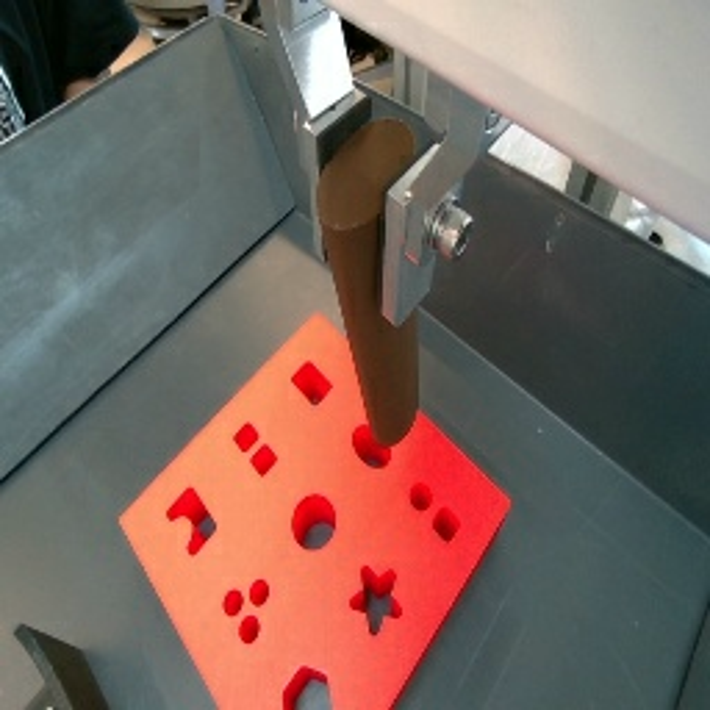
how far away is the point at (142, 267) from the red block at (292, 531)
In metres, please. Just the number. 0.304
From the point at (431, 564), how far is the point at (414, 508) in metres? Just the number. 0.035
Tell me: the red block at (292, 531) or the point at (214, 192), which is nearer the camera? red block at (292, 531)
